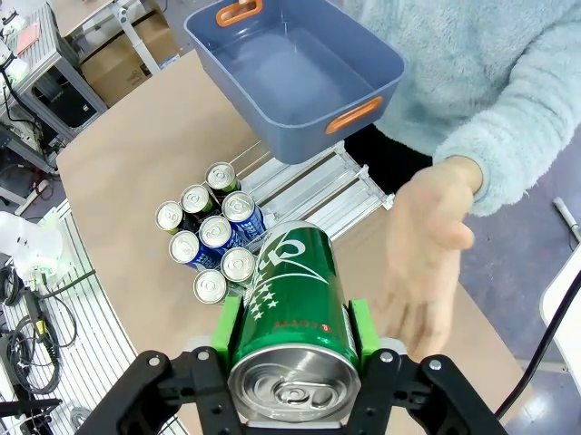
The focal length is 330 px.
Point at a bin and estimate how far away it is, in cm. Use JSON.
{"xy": [295, 68], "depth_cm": 45.3}
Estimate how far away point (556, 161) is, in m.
1.519
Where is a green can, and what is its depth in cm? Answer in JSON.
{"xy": [295, 313], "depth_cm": 11.2}
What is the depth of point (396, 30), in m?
0.435
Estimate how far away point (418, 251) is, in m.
0.263
